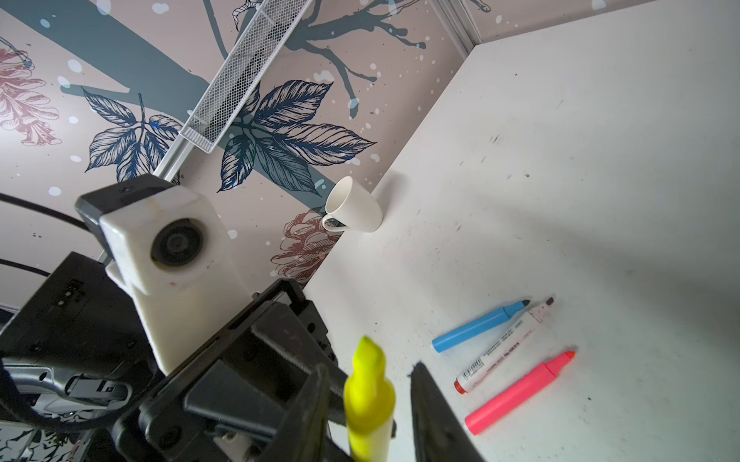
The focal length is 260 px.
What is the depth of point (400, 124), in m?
0.670
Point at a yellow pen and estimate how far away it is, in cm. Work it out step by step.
Position in the image: (368, 389)
Endpoints: (343, 399), (395, 399)
Size in the image = 395 − 343 = 52 px
Real size ≈ 1.5 cm
Distance = focal length × real size / size in the image = 260 × 1.5 / 52 = 7.5 cm
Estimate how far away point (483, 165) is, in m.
0.414
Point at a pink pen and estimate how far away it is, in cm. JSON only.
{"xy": [543, 374], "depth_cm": 23.2}
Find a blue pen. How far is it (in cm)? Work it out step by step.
Position in the image: (491, 320)
Endpoints: (433, 346), (529, 302)
Size in the image = √((529 − 433)² + (346 − 302)²) = 106 px
Real size ≈ 11.7 cm
Distance = focal length × real size / size in the image = 260 × 11.7 / 106 = 28.7 cm
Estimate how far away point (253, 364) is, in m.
0.135
